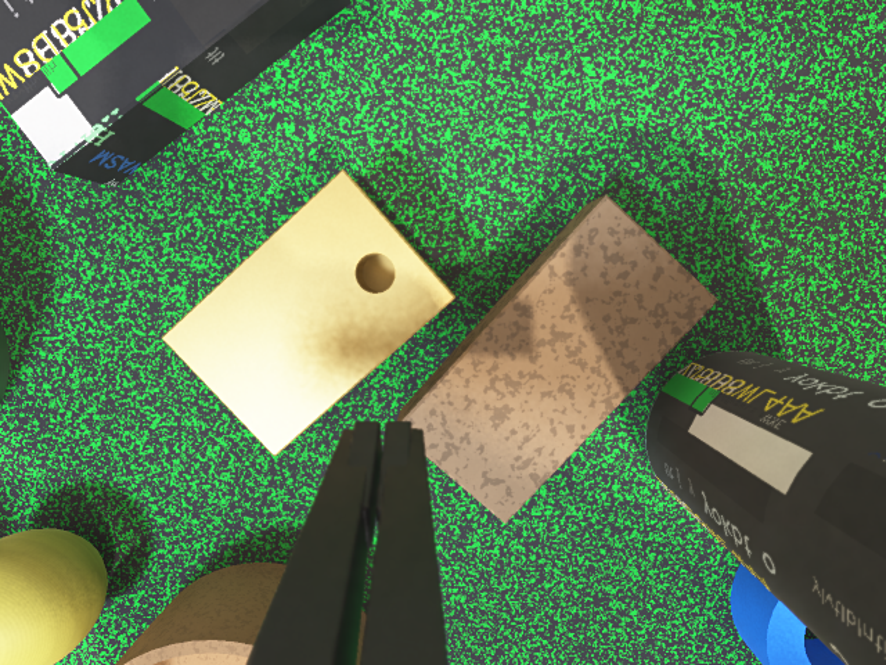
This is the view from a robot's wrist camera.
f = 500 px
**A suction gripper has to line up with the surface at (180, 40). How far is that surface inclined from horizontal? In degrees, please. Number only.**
0

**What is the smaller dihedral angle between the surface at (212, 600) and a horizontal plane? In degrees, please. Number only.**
89

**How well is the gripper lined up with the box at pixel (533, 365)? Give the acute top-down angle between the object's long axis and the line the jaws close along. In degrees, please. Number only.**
48

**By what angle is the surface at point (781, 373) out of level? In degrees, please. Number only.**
90

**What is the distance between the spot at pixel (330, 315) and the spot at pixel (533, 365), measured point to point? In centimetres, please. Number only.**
5.6

